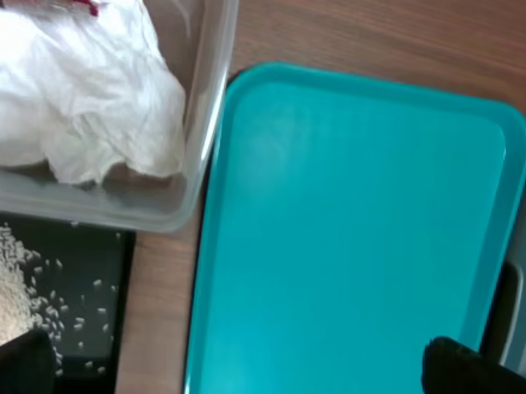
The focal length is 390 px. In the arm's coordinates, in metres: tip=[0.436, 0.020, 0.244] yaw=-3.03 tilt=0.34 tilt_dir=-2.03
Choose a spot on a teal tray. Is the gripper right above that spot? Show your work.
Teal tray: at (370, 168)
Spot straight below the gripper: (185, 205)
Offset right in the picture ≈ 0.168 m
Offset up in the picture ≈ 0.033 m
Picture right, in the arm's axes = (cos(yaw), sin(yaw)) = (cos(-3.03), sin(-3.03)) = (-0.994, -0.111)
Picture up, in the arm's axes = (-sin(yaw), cos(yaw)) = (0.111, -0.994)
Move = offset right · picture right + offset up · picture up = 0.168 · (-0.994, -0.111) + 0.033 · (0.111, -0.994) = (-0.163, -0.051) m
New position = tip + move = (0.436, 0.020) + (-0.163, -0.051) = (0.273, -0.031) m
Length of the move = √((-0.163)² + (-0.051)²) = 0.171 m
Lined up (within 0.02 m)? 0.171 ≥ 0.02, so no
